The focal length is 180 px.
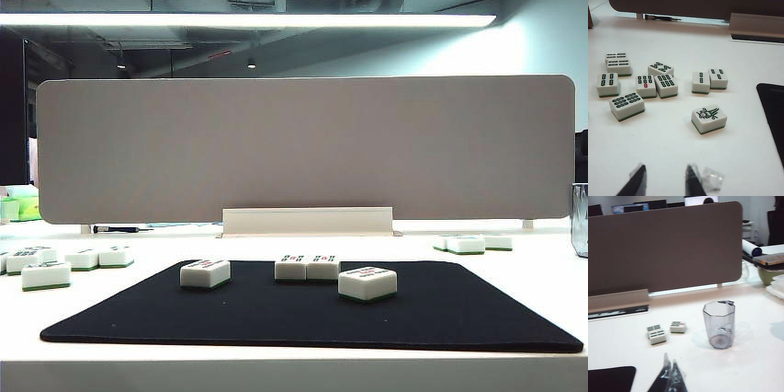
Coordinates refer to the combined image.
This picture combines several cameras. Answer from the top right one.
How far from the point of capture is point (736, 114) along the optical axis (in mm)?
306

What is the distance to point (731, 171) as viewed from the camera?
22.3 centimetres

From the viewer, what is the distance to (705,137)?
0.863ft

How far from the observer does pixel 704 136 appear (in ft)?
0.86

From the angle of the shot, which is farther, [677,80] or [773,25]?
[773,25]

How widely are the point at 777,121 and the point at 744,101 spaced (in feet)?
0.21

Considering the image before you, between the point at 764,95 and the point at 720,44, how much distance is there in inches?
9.79

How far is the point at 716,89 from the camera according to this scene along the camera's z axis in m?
0.36

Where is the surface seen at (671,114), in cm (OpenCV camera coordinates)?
(-2.4, 2.7, 29.4)

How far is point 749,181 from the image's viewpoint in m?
0.21

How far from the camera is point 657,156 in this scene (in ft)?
0.77

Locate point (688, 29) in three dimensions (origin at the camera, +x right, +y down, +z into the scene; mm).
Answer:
(8, -232, 631)

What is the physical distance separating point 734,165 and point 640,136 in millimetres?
128

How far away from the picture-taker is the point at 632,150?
0.779 feet

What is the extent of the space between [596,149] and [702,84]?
0.647 feet

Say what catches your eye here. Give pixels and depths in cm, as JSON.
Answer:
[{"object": "bird-marked tile", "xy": [709, 118], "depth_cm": 26.4}]

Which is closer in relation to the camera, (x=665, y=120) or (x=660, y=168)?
(x=660, y=168)
